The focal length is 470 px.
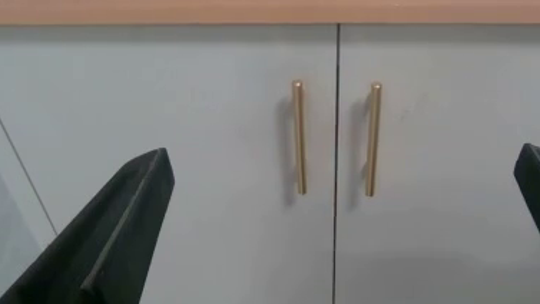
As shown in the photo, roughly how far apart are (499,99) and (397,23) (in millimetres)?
143

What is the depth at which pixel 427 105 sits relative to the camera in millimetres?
494

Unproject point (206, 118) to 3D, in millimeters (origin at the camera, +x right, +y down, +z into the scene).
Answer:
(-68, -37, 539)

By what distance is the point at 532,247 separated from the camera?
0.602 metres

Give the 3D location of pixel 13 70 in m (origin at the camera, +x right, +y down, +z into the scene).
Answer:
(-0.275, -0.087, 0.535)

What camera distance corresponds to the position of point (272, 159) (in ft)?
1.845

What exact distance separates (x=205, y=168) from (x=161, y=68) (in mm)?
137

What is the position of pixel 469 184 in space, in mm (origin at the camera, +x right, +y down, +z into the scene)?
(247, 39, 551)

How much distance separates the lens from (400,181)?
562 millimetres

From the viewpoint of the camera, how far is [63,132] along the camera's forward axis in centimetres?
57.7

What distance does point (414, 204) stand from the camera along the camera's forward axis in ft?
1.901

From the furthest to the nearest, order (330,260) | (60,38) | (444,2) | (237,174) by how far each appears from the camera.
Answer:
(330,260) → (237,174) → (60,38) → (444,2)

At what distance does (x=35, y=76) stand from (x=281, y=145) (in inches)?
11.01

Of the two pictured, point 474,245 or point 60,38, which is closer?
point 60,38

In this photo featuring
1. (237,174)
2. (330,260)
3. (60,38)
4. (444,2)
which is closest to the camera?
(444,2)

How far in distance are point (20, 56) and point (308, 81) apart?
12.11 inches

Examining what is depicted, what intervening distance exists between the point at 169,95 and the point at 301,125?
0.150m

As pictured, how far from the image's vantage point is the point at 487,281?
25.74 inches

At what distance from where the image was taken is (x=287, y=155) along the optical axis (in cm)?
55.7

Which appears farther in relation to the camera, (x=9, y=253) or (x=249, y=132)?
(x=9, y=253)

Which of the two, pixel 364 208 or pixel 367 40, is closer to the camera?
pixel 367 40

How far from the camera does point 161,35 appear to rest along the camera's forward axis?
0.486 metres

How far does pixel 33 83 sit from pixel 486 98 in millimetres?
495
